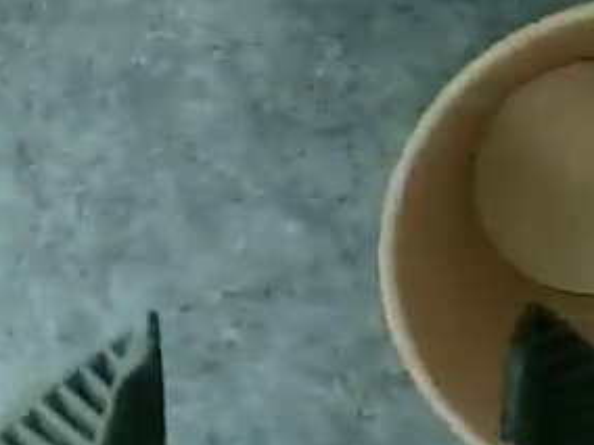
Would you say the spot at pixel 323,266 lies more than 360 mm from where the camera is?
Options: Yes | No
No
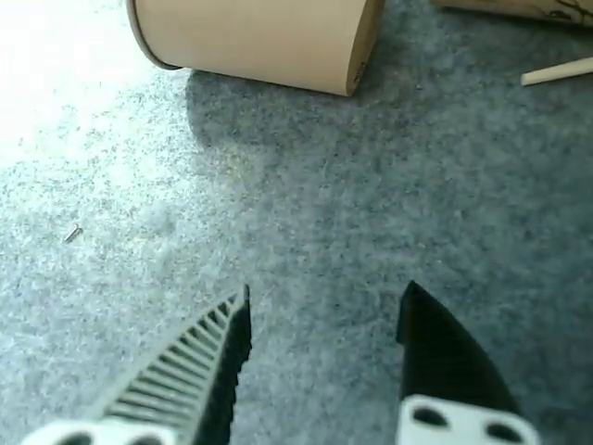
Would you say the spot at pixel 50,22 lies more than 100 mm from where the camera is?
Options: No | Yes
Yes
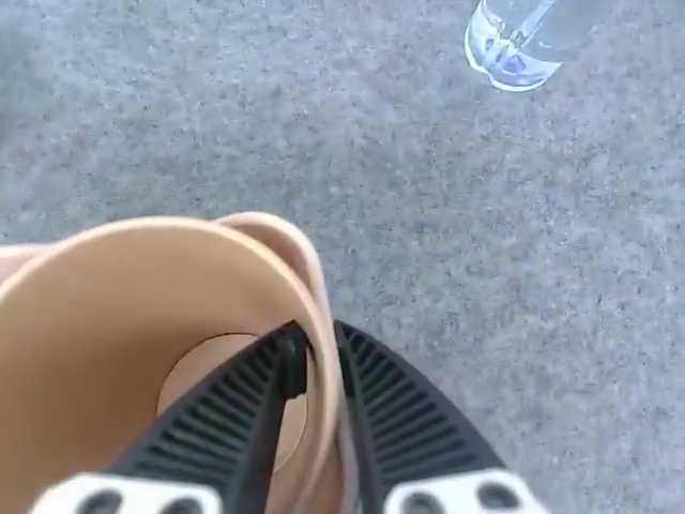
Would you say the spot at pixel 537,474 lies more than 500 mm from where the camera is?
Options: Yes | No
No
